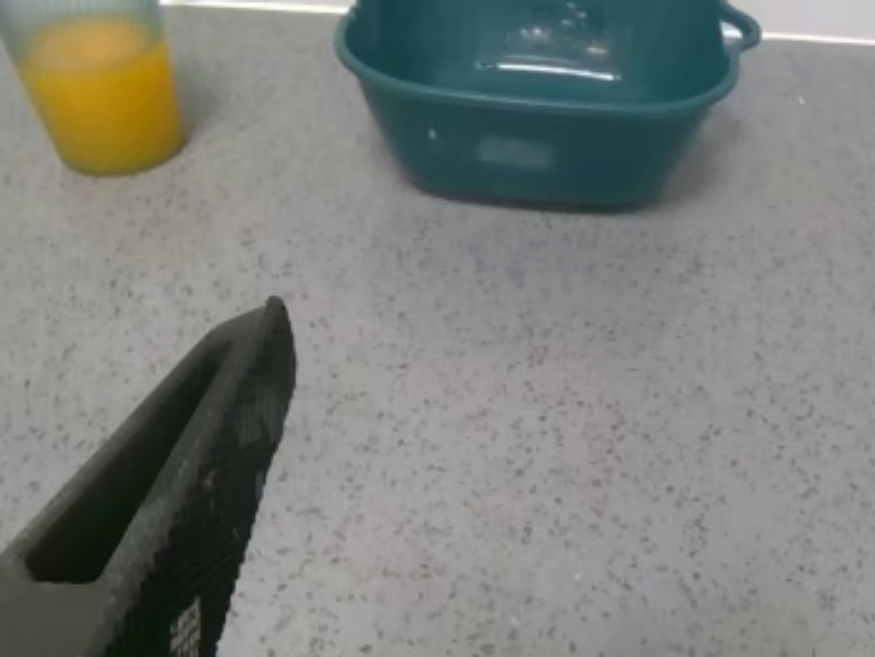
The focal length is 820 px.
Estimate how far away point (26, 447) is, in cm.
32.7
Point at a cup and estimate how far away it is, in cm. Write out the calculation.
Position in the image: (106, 28)
Opposite edges: (17, 63), (162, 35)
Size in the image = √((162 − 17)² + (63 − 35)²) = 148 px
Physical size ≈ 7.2 cm
Depth = focal length × physical size / size in the image = 820 × 7.2 / 148 = 39.9 cm
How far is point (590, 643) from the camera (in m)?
0.280
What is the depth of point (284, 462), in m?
0.328
